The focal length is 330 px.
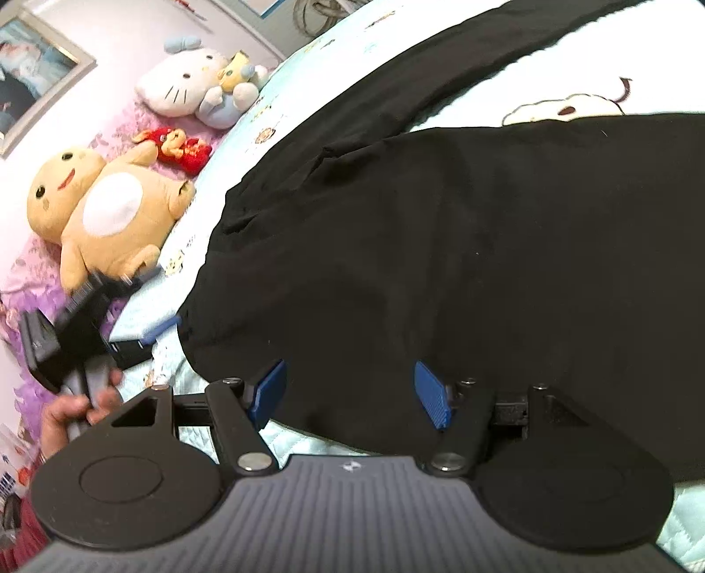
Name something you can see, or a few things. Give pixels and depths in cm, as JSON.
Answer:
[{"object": "tan bear", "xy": [101, 216], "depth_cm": 73.6}, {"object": "small red toy", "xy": [180, 145], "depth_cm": 110.5}, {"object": "black long-sleeved garment", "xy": [462, 247], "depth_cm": 17.3}, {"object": "white cat", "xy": [190, 87], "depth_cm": 108.8}]

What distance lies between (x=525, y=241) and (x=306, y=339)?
153 mm

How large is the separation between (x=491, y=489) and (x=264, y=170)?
494 millimetres

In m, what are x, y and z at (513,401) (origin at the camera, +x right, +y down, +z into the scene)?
(0.045, 0.032, 0.082)

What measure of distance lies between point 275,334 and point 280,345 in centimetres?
1.3

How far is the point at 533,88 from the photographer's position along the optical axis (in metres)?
0.197

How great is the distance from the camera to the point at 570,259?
12.8 centimetres

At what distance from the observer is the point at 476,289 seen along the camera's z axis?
0.157m

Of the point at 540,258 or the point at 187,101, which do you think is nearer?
the point at 540,258

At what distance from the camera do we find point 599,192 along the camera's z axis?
0.126 metres

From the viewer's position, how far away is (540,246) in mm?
141

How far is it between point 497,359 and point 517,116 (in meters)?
0.177

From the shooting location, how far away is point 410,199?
8.56 inches

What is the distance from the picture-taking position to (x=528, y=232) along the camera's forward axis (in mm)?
149

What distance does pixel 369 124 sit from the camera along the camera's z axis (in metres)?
0.306

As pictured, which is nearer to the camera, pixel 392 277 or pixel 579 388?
pixel 579 388

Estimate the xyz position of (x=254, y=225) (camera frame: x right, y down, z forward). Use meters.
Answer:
(-0.121, -0.075, 0.377)

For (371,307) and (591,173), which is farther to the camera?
(371,307)
